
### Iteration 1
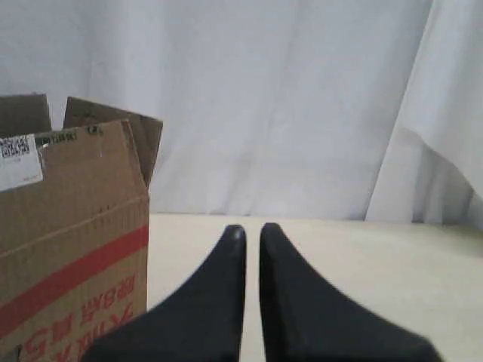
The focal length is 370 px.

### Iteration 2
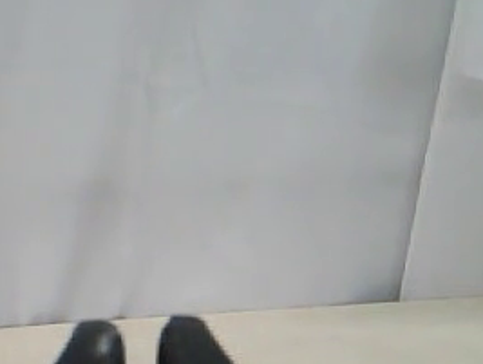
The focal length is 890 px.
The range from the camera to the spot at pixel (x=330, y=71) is 68.0cm.
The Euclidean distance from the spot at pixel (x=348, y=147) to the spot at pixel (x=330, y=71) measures 6.5cm.
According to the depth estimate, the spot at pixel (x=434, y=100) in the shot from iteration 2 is 71.8cm from the camera.
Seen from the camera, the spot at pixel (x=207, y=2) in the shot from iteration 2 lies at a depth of 62.9cm.
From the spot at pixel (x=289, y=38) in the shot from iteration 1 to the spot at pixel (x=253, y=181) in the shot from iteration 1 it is 25.7cm.
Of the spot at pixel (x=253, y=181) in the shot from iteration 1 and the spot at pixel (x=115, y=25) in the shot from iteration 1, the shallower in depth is the spot at pixel (x=115, y=25) in the shot from iteration 1.
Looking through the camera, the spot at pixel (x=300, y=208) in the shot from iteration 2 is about 72.1cm away.
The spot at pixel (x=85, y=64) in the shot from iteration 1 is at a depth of 56.1cm.
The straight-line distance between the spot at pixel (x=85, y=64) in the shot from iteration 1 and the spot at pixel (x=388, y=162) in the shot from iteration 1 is 54.8cm.
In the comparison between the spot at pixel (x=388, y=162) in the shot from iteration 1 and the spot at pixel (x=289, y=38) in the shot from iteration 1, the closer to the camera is the spot at pixel (x=289, y=38) in the shot from iteration 1.
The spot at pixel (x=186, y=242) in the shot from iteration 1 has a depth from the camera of 60.8cm.
